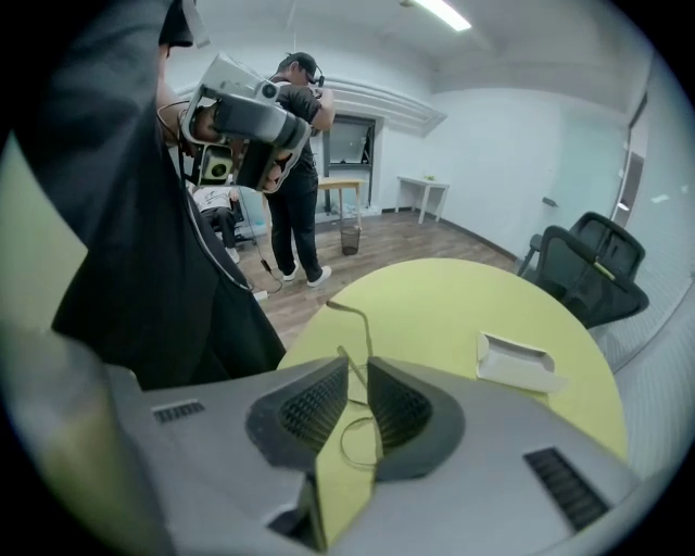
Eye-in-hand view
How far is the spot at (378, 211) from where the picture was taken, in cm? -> 300.7cm
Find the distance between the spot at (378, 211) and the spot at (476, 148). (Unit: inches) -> 79.4in
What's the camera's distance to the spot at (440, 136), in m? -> 2.183m
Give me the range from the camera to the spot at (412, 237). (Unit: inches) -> 90.7in
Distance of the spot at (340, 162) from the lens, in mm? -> 2596mm
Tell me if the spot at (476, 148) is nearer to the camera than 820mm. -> no
